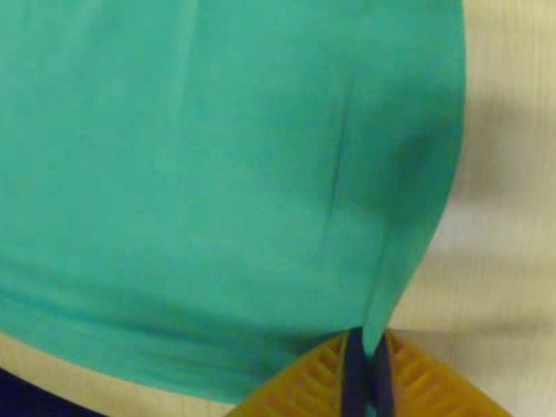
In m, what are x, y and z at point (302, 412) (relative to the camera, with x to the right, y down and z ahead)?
(0.003, 0.057, 0.096)

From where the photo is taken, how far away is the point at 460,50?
0.120 meters

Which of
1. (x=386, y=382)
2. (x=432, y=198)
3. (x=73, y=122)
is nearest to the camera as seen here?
(x=386, y=382)

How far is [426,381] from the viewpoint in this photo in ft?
0.343

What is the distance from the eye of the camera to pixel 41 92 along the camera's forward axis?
0.506ft

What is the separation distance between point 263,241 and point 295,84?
58 mm

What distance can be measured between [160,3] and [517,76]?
0.129 m

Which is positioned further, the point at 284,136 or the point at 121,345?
the point at 121,345

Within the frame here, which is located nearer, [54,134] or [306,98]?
[306,98]

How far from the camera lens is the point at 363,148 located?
0.131 meters

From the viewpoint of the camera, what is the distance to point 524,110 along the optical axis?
0.391 feet

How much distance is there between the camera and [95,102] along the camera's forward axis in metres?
0.149

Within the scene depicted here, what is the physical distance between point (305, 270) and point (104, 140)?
0.289 feet

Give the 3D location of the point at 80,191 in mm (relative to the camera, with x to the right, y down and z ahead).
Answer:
(-76, -5, 155)

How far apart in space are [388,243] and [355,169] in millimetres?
28

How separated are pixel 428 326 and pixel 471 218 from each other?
44 millimetres

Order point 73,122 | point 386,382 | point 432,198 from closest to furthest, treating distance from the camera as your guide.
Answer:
1. point 386,382
2. point 432,198
3. point 73,122

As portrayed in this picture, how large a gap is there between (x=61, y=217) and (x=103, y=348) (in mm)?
62

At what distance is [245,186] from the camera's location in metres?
0.140

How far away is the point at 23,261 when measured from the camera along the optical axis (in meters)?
0.167

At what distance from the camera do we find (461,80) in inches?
4.80

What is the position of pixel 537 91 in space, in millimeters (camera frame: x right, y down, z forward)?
(83, -42, 117)

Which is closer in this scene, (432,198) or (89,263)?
(432,198)
